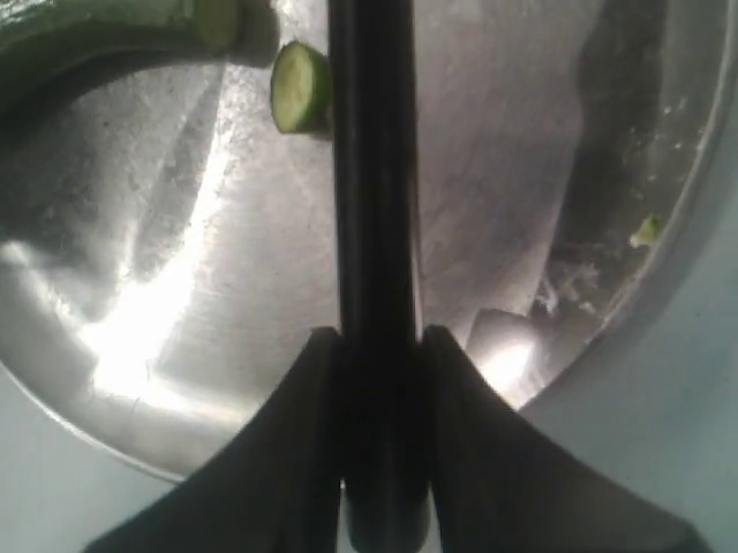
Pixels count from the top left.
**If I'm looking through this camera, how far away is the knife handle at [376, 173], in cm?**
10.3cm or so.

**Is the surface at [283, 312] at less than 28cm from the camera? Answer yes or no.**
yes

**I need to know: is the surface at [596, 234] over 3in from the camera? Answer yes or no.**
yes

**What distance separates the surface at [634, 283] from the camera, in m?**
Roughly 0.143m.

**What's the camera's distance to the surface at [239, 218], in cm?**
17.4cm, roughly.

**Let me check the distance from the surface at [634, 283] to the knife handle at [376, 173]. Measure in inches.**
~3.1in

